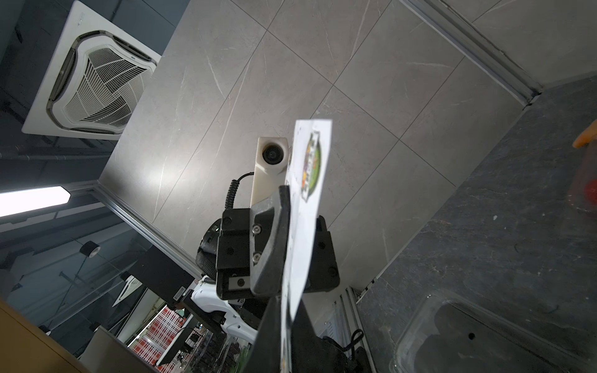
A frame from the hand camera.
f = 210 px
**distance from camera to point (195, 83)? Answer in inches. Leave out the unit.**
25.9

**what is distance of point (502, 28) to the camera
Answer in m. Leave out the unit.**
0.502

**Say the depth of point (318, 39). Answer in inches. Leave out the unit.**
23.9

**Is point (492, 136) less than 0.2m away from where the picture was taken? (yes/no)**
no

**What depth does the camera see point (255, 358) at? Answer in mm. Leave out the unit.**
64

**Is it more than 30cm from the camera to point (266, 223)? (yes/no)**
no

